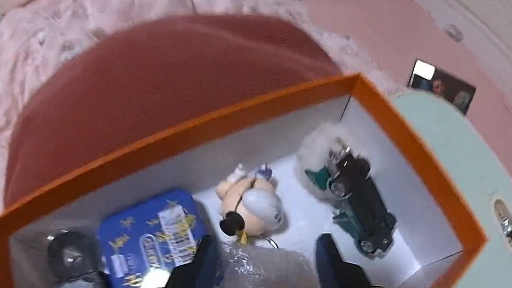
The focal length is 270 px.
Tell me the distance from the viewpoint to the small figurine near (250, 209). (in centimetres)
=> Roughly 14.3 centimetres.
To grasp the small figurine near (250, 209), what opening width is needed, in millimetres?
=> Best guess: 32 millimetres.
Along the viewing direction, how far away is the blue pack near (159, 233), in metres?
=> Roughly 0.139 metres from the viewpoint.
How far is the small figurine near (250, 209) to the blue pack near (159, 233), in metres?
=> 0.052 metres or so.
